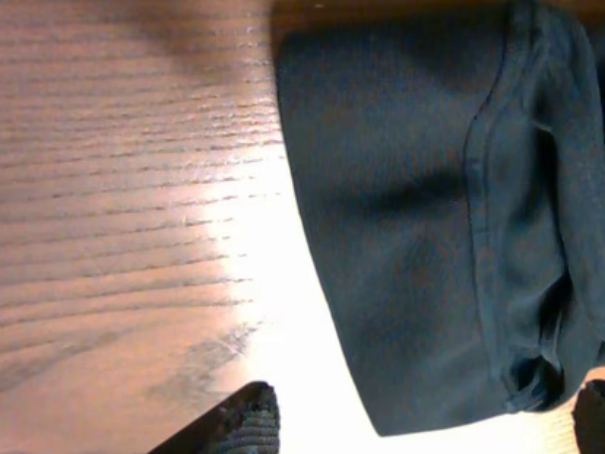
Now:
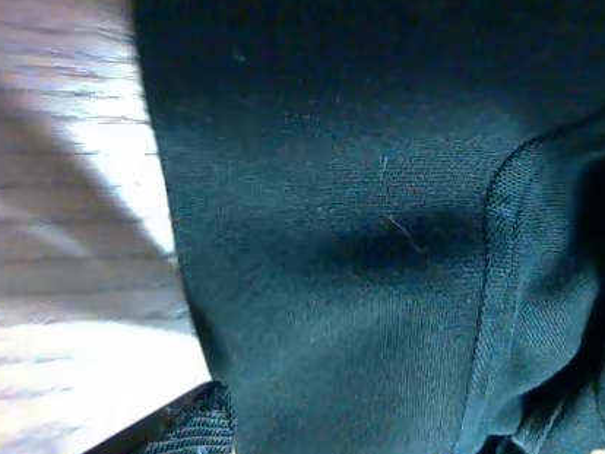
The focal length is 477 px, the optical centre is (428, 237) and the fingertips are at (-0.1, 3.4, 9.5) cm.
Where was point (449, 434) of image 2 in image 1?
[475, 332]
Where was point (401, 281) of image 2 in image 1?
[418, 218]
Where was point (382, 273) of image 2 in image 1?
[407, 210]
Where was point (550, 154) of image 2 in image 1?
[487, 124]
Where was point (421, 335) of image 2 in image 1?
[437, 248]
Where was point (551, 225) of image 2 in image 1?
[504, 173]
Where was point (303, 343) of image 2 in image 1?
[368, 265]
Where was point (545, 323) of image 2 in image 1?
[524, 240]
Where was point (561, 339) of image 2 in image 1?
[540, 253]
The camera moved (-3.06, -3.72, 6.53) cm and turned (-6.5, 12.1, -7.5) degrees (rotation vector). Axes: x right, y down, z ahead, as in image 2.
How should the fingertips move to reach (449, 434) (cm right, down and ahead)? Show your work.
Match in image 1: (475, 332)
Lens distortion: small
Corrected for the turn = (475, 332) rotated by (6.5, -12.1, 7.5) degrees = (365, 276)
Shift in y = 276 - 434 = -158 px
Pixels from centre = 276 - 237 = 39 px
Depth = (focal length * move down - pixels from centre * move ahead) / shift = (477 * (-3.72) - 39 * 6.53) / (-158) = (-1774.44 - 254.67) / (-158) = -2029.11 / (-158) = 12.8 cm
Right of the camera = (x - centre x) * depth / focal length = (449 - 428) * 12.8 / 477 = 0.6 cm
Down from the camera = (y - centre y) * depth / focal length = (434 - 237) * 12.8 / 477 = 5.3 cm
Offset = (right, down, depth) - fingertips = (0.6, 5.3, 12.8) - (-0.1, 3.4, 9.5) = (0.7, 1.9, 3.3) cm
If I closed now, would that point be between the fingertips? no
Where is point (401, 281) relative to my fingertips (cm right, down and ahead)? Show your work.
Match in image 1: (418, 218)
Lens distortion: small
Corrected for the turn = (418, 218) rotated by (6.5, -12.1, 7.5) degrees = (321, 154)
Shift in y = 154 - 281 = -127 px
Pixels from centre = 154 - 237 = -83 px
Depth = (focal length * move down - pixels from centre * move ahead) / shift = (477 * (-3.72) - (-83) * 6.53) / (-127) = (-1774.44 - (-541.99)) / (-127) = -1232.45 / (-127) = 9.7 cm
Right of the camera = (x - centre x) * depth / focal length = (401 - 428) * 9.7 / 477 = -0.5 cm
Down from the camera = (y - centre y) * depth / focal length = (281 - 237) * 9.7 / 477 = 0.9 cm
Offset = (right, down, depth) - fingertips = (-0.5, 0.9, 9.7) - (-0.1, 3.4, 9.5) = (-0.4, -2.5, 0.2) cm
If I closed now, would that point be between the fingertips? no
